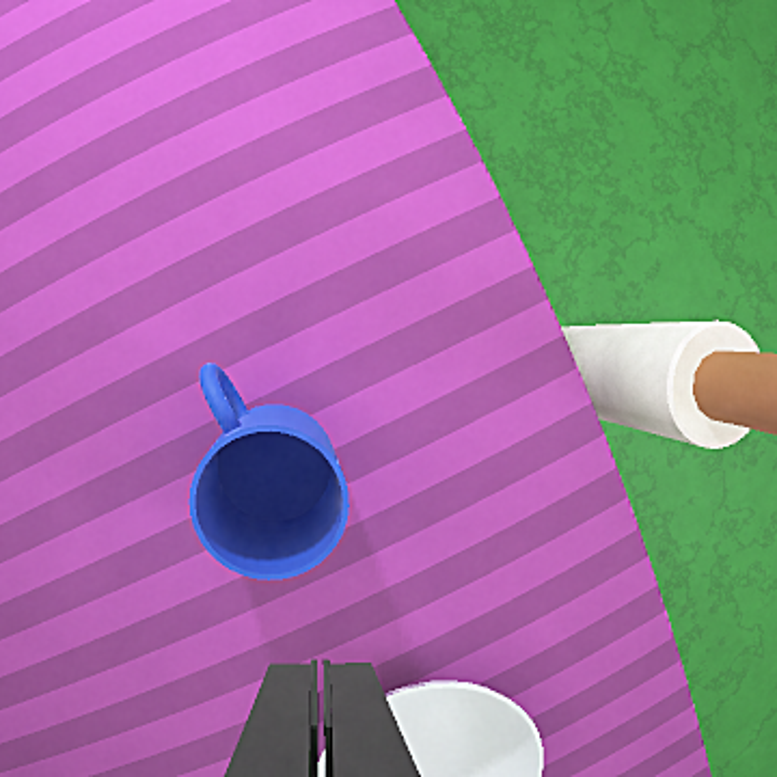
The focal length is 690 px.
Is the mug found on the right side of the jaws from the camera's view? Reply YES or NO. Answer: NO
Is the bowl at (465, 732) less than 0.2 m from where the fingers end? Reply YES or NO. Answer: NO
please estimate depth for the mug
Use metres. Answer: 0.437 m
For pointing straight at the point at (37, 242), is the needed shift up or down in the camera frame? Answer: up
